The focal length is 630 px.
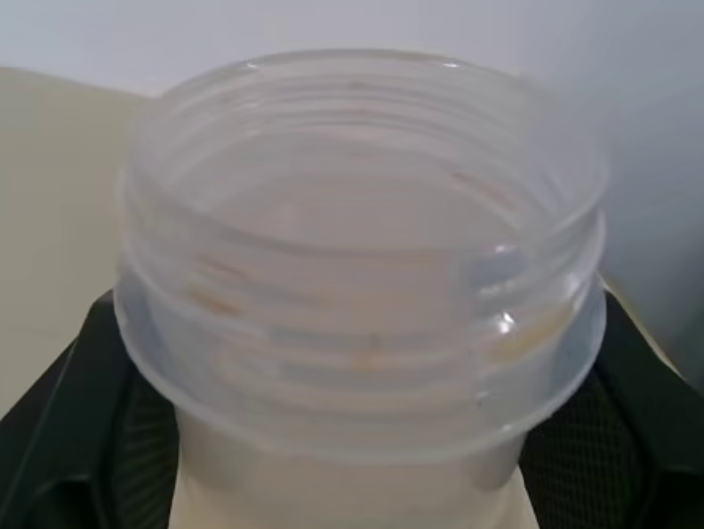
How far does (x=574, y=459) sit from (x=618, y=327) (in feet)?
0.05

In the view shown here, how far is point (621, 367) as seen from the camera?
0.07m

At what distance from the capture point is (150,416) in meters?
0.07

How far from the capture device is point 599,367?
2.76 inches

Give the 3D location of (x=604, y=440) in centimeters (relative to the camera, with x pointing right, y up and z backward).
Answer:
(2.6, -1.8, -6.7)

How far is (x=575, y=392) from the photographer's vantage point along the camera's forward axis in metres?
0.07

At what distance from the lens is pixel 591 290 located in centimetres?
7.5

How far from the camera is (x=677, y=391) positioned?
69 millimetres

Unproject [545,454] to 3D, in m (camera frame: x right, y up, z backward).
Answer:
(0.023, -0.023, -0.077)

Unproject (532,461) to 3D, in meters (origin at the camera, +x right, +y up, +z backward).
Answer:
(0.022, -0.024, -0.080)

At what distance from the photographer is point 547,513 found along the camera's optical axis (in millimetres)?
78

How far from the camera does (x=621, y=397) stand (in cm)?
6.6

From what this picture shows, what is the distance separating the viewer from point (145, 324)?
0.227ft
